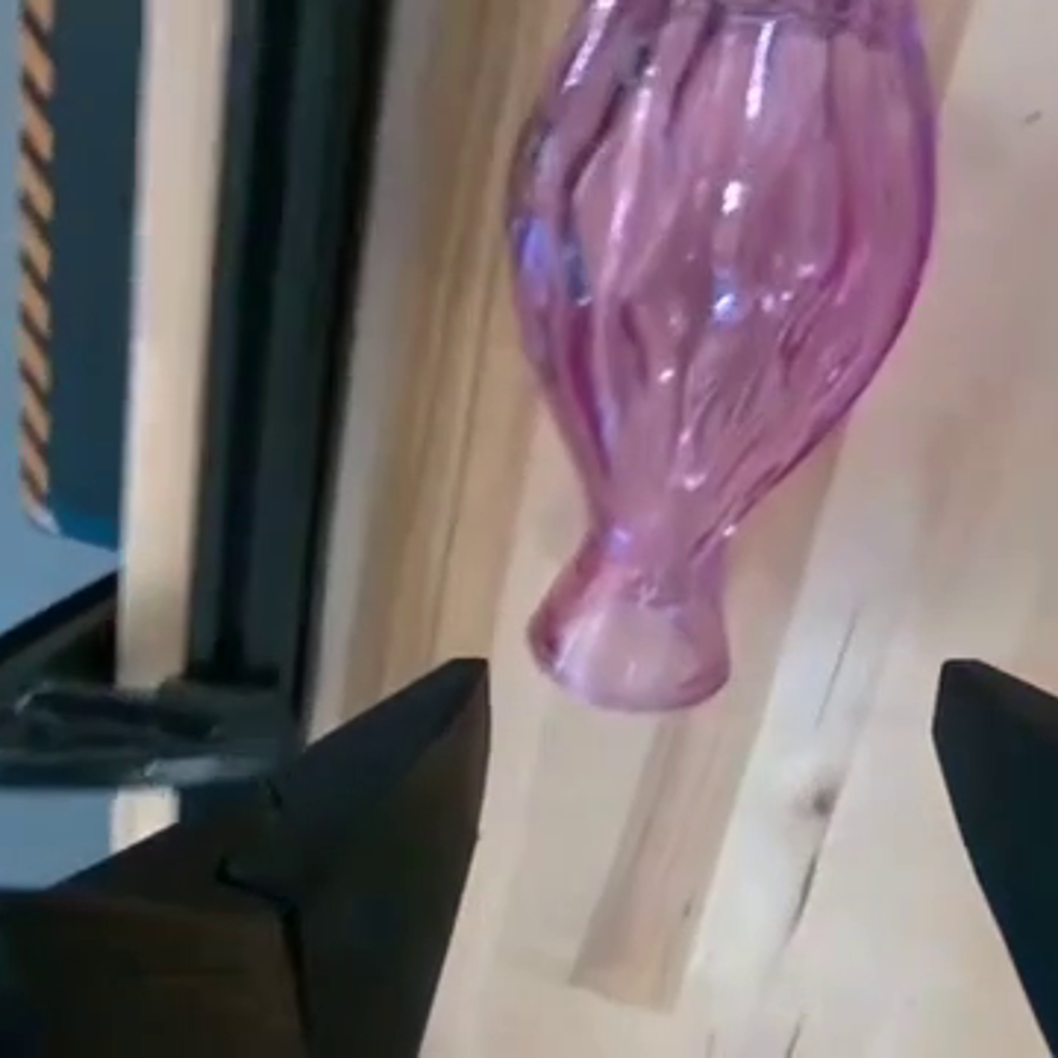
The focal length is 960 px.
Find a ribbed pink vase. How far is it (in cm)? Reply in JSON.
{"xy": [724, 180], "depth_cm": 11.9}
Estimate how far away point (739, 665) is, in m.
0.19
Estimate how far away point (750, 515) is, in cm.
18.1
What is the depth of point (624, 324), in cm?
12.6
